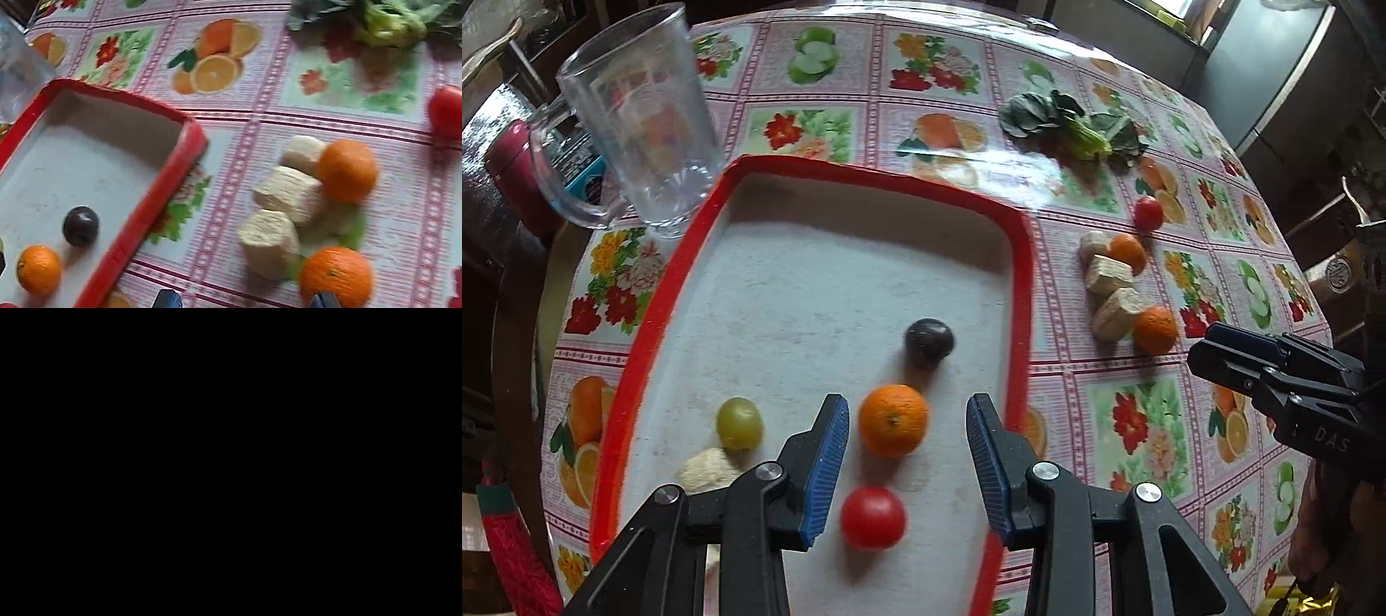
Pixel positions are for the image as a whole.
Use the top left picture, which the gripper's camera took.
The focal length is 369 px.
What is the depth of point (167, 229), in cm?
23.3
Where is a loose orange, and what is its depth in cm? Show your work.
Pixel: (336, 279)
Opposite edges: (302, 265), (372, 293)
Span in the image = √((372 − 302)² + (293 − 265)²) = 75 px
True span ≈ 3.5 cm
Distance from the camera = focal length × true span ÷ span in the image = 369 × 3.5 ÷ 75 = 17.2 cm
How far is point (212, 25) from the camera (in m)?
0.31
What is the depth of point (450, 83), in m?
0.22
